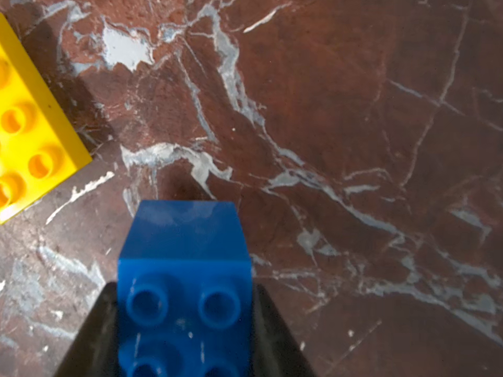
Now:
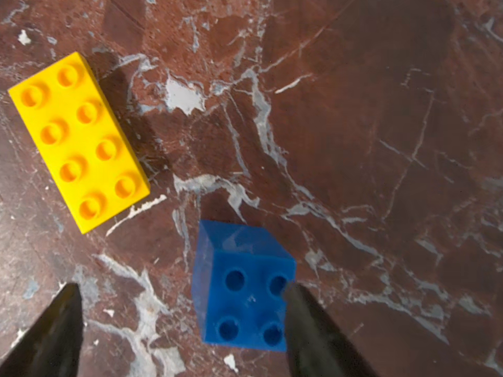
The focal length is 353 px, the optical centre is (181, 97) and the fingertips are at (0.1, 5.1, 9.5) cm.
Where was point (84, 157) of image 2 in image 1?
out of view
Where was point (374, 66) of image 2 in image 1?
out of view
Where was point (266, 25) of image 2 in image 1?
out of view
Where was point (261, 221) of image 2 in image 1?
[236, 196]
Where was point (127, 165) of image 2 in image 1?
[44, 137]
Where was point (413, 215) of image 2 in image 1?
[445, 178]
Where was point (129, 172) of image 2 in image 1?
[48, 146]
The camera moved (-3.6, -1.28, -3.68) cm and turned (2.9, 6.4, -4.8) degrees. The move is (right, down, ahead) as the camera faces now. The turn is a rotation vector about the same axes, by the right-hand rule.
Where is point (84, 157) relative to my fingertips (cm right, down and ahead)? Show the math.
Same point in image 1: out of view, so can't triangulate
Depth by eye ≈ 14.6 cm
Right of the camera ≈ -4.0 cm
Down from the camera ≈ 2.3 cm
From the fingertips = (right, down, depth) - fingertips = (-4.0, 2.3, 14.6) - (0.1, 5.1, 9.5) = (-4.1, -2.8, 5.1) cm
Would closing now pinch that exact spot? no
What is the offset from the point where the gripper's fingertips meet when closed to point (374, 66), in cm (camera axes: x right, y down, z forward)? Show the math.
Same point in image 1: out of view, so can't triangulate
Depth by eye ≈ 17.7 cm
Right of the camera = (x - centre x) × depth / focal length = (374 - 181) × 17.7 / 353 = 9.7 cm
Down from the camera = (y - centre y) × depth / focal length = (66 - 97) × 17.7 / 353 = -1.6 cm
From the fingertips = (right, down, depth) - fingertips = (9.7, -1.6, 17.7) - (0.1, 5.1, 9.5) = (9.6, -6.7, 8.2) cm
Would closing now pinch that exact spot? no
